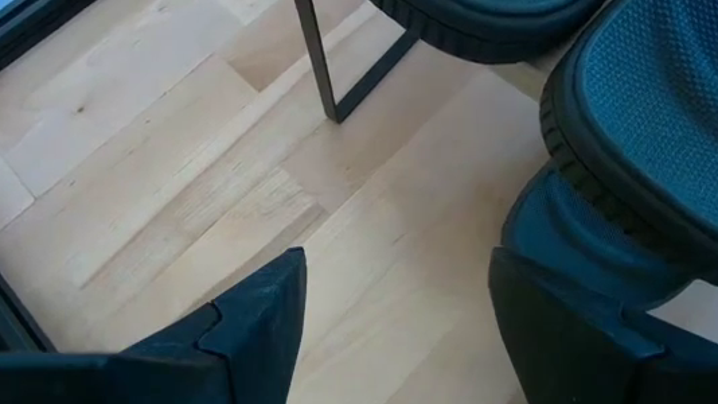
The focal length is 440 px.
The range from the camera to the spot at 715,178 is 8.7 cm.
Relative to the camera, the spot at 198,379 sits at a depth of 5.3 cm.
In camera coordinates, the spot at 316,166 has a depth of 26.9 cm.
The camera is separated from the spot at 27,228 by 26.2 cm.
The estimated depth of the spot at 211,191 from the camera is 26.6 cm.
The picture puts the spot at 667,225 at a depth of 8.6 cm.
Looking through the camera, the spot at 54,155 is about 27.4 cm away.
